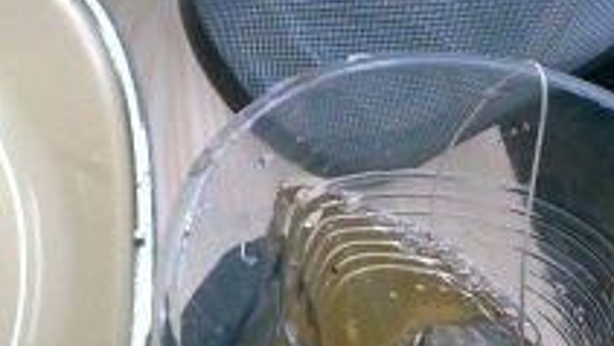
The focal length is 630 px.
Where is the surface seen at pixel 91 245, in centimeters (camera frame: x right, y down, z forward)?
(-3.9, 1.4, 12.4)

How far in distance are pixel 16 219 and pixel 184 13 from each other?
24.5cm

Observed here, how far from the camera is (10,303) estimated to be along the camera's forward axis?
12.6cm

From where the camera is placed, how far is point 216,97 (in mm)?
348

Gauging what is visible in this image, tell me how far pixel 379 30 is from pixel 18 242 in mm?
203

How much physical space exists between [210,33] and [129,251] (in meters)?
0.259

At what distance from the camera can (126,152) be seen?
129 mm

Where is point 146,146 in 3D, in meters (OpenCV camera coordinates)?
(-0.030, -0.005, 0.131)

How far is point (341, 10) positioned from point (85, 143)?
0.189 meters

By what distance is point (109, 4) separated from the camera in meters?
0.333

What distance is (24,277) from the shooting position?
129 millimetres

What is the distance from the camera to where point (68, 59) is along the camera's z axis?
139 millimetres

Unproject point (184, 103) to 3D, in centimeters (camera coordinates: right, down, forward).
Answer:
(-5.9, -3.4, 33.2)

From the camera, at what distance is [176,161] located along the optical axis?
0.309 m

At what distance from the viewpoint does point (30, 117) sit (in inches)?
5.57

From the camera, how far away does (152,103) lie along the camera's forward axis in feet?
1.043
